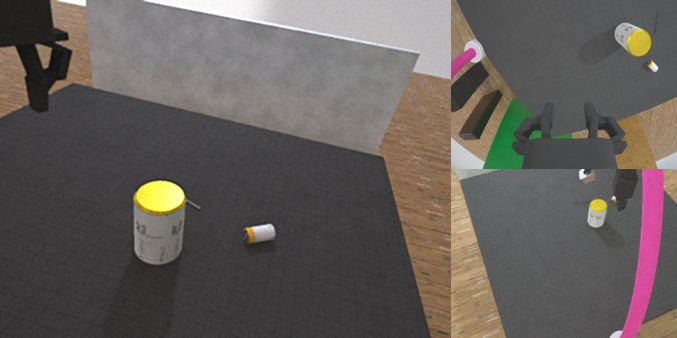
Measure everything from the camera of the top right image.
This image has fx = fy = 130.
**Does the battery @ <652, 65> sit beyond the 80cm mark from the camera? Return a boolean.**
False

**How big is the depth gap between pixel <485, 103> and the can @ <633, 39>?**
Estimated 95.5cm.

**Next, the distance between the battery @ <652, 65> and the can @ <633, 39>.**
I get 20.3cm.

